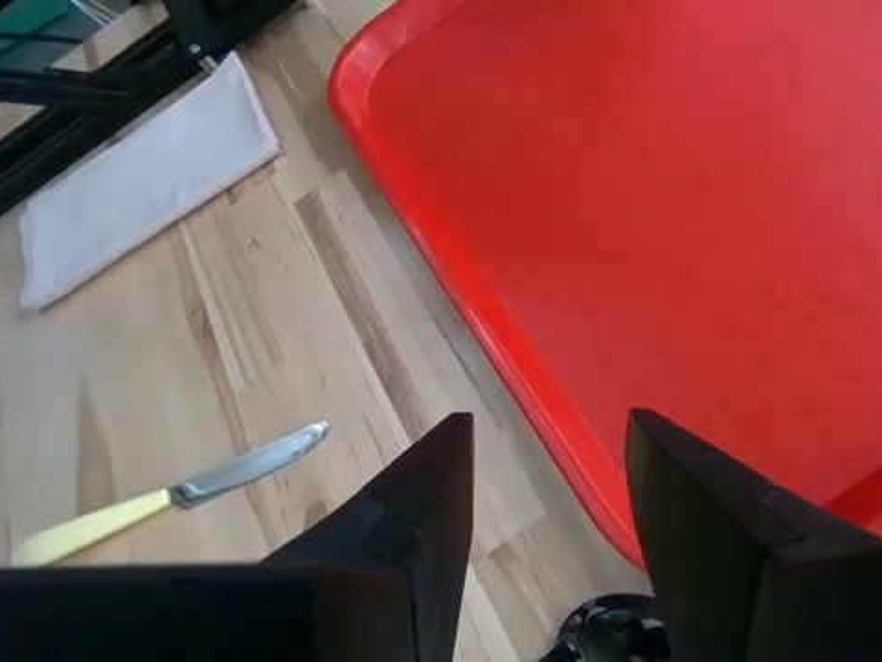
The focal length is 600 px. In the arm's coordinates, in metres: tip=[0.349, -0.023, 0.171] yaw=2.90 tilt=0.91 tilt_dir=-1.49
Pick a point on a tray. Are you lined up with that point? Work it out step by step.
Tray: at (726, 194)
Where the gripper would land if it went straight down: (666, 556)
Gap right in the picture ≈ 0.055 m
Gap up in the picture ≈ 0.177 m
Picture right, in the arm's axes = (cos(yaw), sin(yaw)) = (cos(2.90), sin(2.90)) = (-0.971, 0.239)
Picture up, in the arm's axes = (-sin(yaw), cos(yaw)) = (-0.239, -0.971)
Move = gap right · picture right + gap up · picture up = 0.055 · (-0.971, 0.239) + 0.177 · (-0.239, -0.971) = (-0.096, -0.159) m
Goal = tip + move = (0.349, -0.023) + (-0.096, -0.159) = (0.253, -0.182) m
Length of the move = √((-0.096)² + (-0.159)²) = 0.186 m
Lined up (within 0.02 m)? 0.186 ≥ 0.02, so no
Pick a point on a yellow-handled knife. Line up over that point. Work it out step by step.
Yellow-handled knife: at (78, 534)
Where the gripper would land if it went straight down: (666, 556)
Gap right in the picture ≈ -0.336 m
Gap up in the picture ≈ 0.023 m
Picture right, in the arm's axes = (cos(yaw), sin(yaw)) = (cos(2.90), sin(2.90)) = (-0.971, 0.239)
Picture up, in the arm's axes = (-sin(yaw), cos(yaw)) = (-0.239, -0.971)
Move = gap right · picture right + gap up · picture up = -0.336 · (-0.971, 0.239) + 0.023 · (-0.239, -0.971) = (0.321, -0.103) m
Goal = tip + move = (0.349, -0.023) + (0.321, -0.103) = (0.670, -0.126) m
Length of the move = √(0.321² + (-0.103)²) = 0.337 m
Lined up before the move (within 0.02 m)? 0.337 ≥ 0.02, so no
